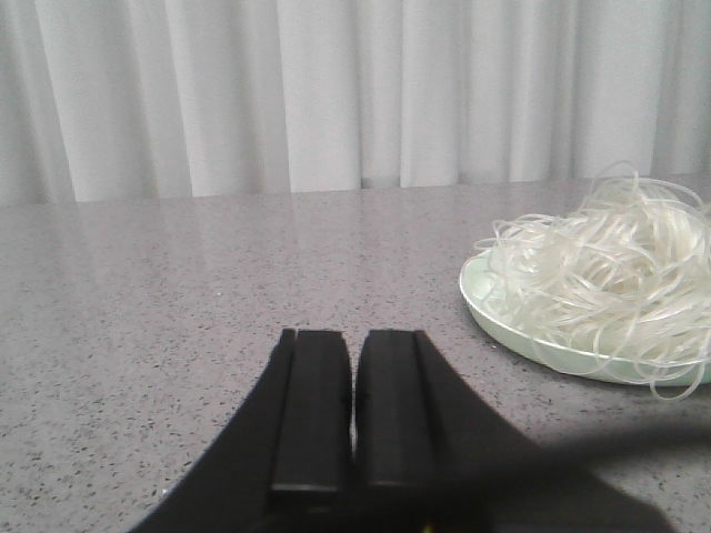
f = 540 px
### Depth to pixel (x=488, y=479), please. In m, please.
0.067 metres

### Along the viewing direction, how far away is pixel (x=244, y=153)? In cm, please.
74.8 centimetres

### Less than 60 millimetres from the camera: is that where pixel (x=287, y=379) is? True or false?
false

